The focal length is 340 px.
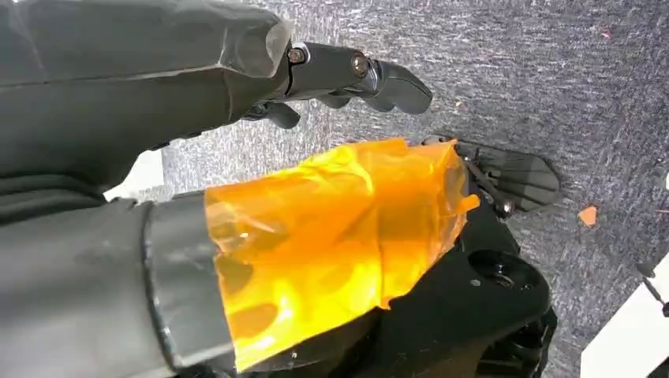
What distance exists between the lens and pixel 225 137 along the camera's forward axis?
3.264ft

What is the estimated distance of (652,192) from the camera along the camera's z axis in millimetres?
454

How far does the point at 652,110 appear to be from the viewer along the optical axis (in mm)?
433

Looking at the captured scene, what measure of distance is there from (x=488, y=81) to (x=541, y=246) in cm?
28.6

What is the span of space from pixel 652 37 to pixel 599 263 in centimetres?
31.8

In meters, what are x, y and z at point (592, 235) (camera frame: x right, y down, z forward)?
(0.383, 0.067, 0.508)

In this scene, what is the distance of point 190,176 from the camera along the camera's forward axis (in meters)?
1.165

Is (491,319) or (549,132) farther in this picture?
(549,132)

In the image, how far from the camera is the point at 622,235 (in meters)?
0.486

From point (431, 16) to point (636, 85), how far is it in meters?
0.312

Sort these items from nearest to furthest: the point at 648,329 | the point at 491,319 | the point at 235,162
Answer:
the point at 491,319, the point at 648,329, the point at 235,162

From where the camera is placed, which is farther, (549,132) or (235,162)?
(235,162)

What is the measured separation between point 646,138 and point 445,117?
0.907ft

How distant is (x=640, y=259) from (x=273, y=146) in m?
0.760

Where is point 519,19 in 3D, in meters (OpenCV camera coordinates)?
(0.265, -0.255, 0.495)

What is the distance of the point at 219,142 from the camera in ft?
3.342

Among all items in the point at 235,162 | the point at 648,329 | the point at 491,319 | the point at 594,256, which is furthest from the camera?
the point at 235,162

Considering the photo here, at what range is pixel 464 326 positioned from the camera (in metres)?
0.184

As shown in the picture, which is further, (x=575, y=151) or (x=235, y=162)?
(x=235, y=162)

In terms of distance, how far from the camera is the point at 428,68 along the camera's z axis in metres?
0.595

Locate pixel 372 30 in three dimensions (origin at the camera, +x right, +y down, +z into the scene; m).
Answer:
(0.062, -0.306, 0.641)

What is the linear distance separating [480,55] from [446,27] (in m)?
0.075

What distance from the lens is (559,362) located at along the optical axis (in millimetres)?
593
